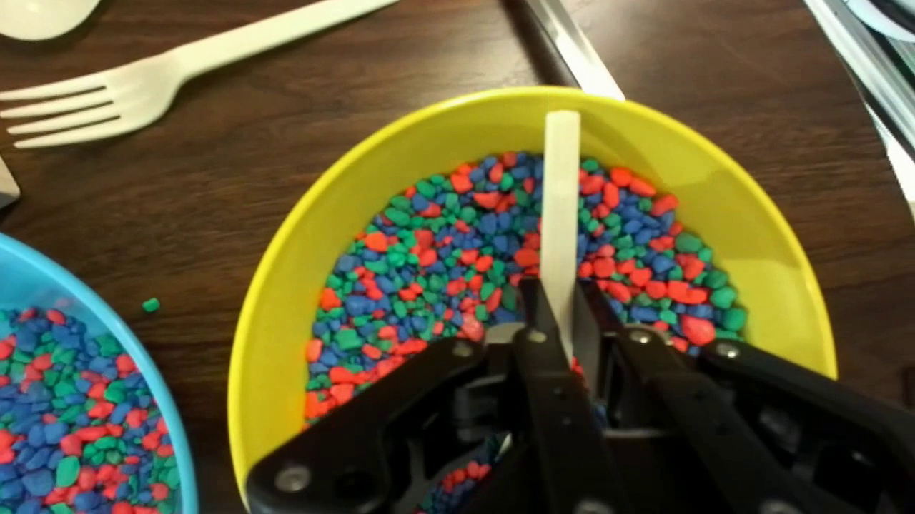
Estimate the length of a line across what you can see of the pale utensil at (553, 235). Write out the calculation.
True size ≈ 1.1 cm
Opposite edges: (541, 235), (576, 236)
Size in the image = √((576 − 541)² + (236 − 235)²) = 35 px
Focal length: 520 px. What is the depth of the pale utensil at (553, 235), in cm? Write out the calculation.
Distance = focal length × true size / size in the image = 520 × 1.1 / 35 = 16.3 cm
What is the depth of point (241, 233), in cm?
20.5
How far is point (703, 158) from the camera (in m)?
0.155
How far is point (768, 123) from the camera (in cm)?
23.1
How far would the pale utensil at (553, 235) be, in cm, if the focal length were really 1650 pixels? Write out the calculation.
Distance = focal length × true size / size in the image = 1650 × 1.1 / 35 = 51.9 cm
